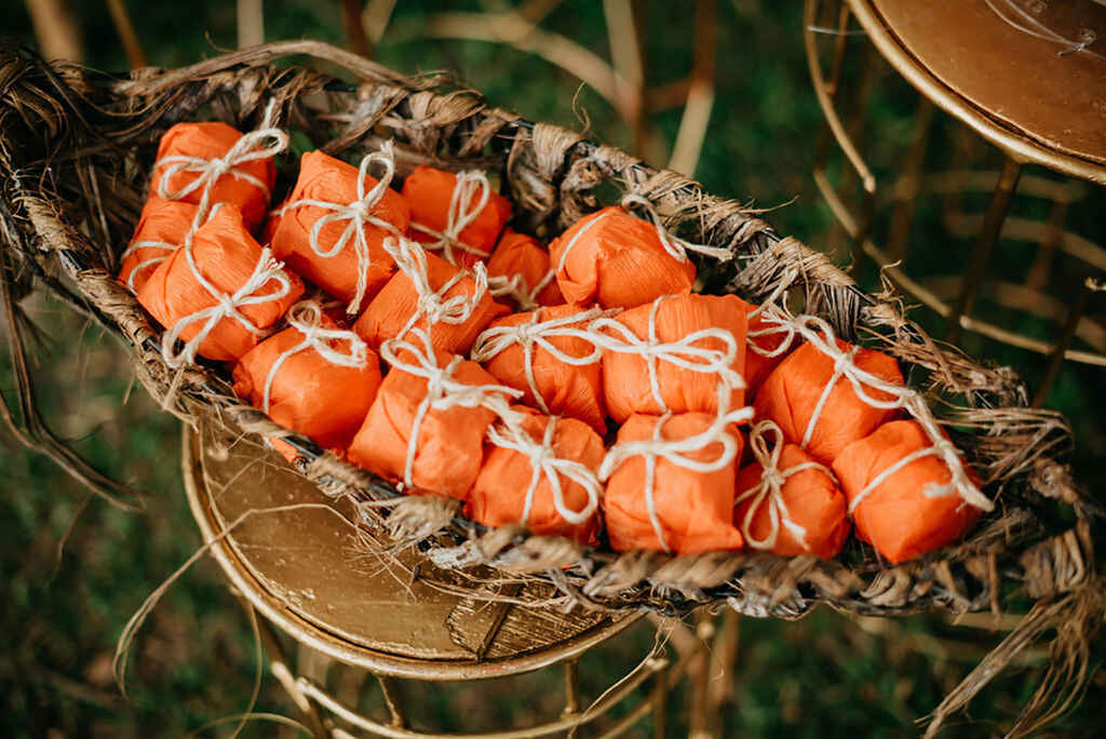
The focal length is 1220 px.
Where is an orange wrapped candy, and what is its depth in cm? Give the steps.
Position in the image: (428, 419)
Opposite edges: (408, 491), (446, 355)
Apparent size = sqrt((446 - 408)^2 + (491 - 355)^2) = 141 px
True size ≈ 4.2 cm
Depth = focal length * true size / apparent size = 1220 * 4.2 / 141 = 36.3 cm
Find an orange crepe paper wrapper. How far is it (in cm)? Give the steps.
Position in the image: (227, 278)
Opposite edges: (153, 318), (277, 264)
Apparent size = sqrt((277 - 153)^2 + (318 - 264)^2) = 135 px
True size ≈ 4.2 cm
Depth = focal length * true size / apparent size = 1220 * 4.2 / 135 = 38.0 cm
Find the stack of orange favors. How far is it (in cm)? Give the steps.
Position in the image: (530, 362)
Opposite edges: (138, 223), (981, 508)
Apparent size = sqrt((981 - 138)^2 + (508 - 223)^2) = 890 px
True size ≈ 27.7 cm
Depth = focal length * true size / apparent size = 1220 * 27.7 / 890 = 38.0 cm
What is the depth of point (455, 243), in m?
0.429
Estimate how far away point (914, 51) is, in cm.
42.9
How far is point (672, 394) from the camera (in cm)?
36.9
